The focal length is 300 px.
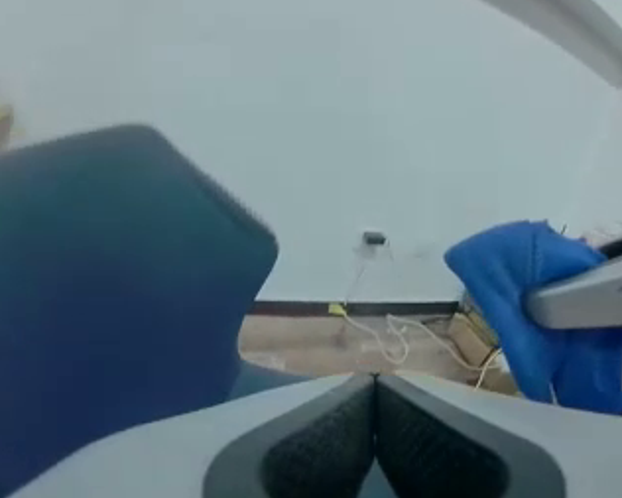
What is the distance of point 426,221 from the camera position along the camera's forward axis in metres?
1.077

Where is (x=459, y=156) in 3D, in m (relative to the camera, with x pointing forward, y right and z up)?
(0.948, 0.530, 0.337)

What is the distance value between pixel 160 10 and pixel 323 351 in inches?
48.39

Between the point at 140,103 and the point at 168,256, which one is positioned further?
the point at 140,103

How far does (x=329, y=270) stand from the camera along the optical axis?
116.2 centimetres

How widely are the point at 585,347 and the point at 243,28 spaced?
957 millimetres

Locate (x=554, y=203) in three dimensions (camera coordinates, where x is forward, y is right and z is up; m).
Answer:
(1.082, 1.122, 0.202)

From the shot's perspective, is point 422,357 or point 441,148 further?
point 422,357

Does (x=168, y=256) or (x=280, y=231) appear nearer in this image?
(x=168, y=256)

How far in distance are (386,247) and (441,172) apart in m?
0.356

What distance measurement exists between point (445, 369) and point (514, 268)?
1.125 m

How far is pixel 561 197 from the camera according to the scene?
3.513ft

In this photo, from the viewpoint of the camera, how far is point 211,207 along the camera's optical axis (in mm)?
354

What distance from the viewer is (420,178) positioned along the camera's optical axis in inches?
38.75

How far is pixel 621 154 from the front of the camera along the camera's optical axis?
2.809 ft

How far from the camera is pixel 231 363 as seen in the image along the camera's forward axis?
18.66 inches

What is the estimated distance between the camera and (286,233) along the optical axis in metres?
1.063

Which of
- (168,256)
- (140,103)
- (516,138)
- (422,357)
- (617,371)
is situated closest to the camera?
(617,371)

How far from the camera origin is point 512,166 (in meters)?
0.980

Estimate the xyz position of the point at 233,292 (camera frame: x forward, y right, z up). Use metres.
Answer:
(0.395, -0.103, -0.057)

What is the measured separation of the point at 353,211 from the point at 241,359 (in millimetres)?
674

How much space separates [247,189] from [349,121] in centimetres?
39.7

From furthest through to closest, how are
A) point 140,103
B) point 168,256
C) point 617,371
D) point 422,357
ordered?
point 422,357 → point 140,103 → point 168,256 → point 617,371
